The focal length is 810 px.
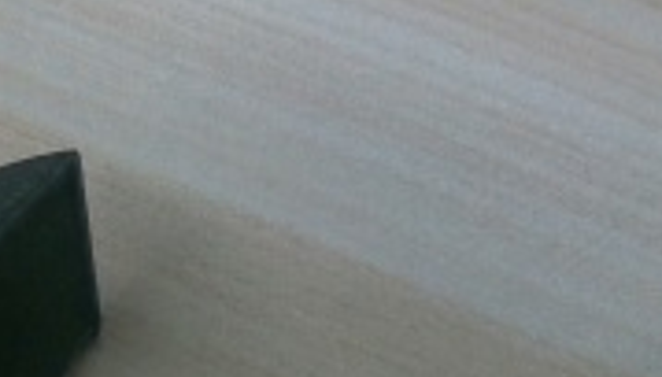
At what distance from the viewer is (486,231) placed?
0.12 metres

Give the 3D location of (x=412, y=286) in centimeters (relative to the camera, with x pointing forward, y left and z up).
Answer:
(12.3, -1.3, -1.5)

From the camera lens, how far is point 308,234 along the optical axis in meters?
0.13

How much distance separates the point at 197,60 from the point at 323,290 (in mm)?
47

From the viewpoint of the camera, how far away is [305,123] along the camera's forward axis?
0.14 m

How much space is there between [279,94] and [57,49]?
4.1 centimetres

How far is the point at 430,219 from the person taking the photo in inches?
4.99

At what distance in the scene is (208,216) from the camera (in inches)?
5.14

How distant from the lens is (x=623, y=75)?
0.438ft

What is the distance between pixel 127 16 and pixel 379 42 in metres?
0.05

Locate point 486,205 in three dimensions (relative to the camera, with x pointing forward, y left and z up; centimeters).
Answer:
(12.7, -2.5, -0.3)

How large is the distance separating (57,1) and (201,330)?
0.07 m

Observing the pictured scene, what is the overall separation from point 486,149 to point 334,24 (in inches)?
1.41

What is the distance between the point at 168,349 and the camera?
123 millimetres

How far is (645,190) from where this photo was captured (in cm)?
12.5

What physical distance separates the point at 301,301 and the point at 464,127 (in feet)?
0.13

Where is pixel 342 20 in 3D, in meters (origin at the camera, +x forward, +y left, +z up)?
(0.142, -0.002, 0.030)

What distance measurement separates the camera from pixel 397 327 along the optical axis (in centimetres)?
12.1
